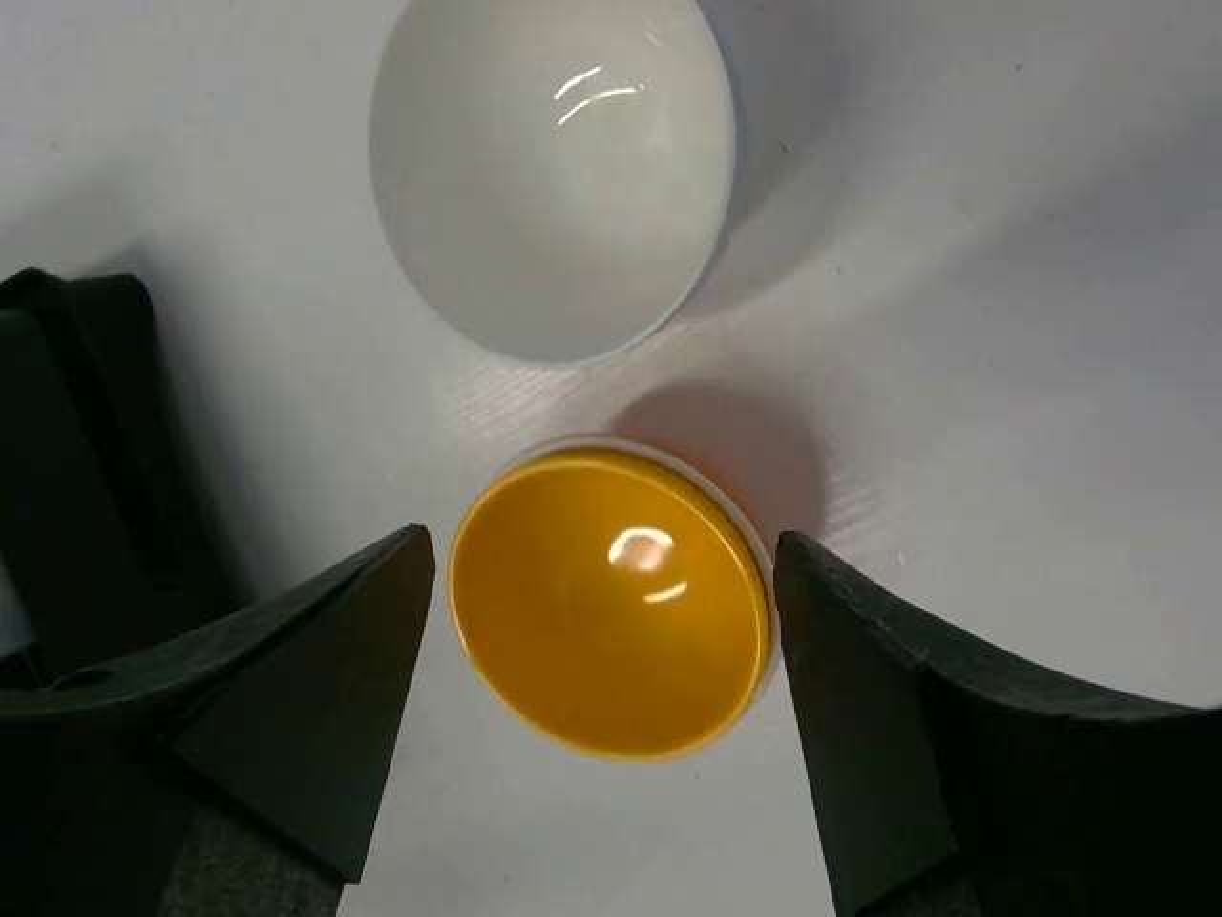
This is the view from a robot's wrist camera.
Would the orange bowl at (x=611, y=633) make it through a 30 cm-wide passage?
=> Yep.
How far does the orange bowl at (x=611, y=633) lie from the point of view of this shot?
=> Approximately 29.0 cm.
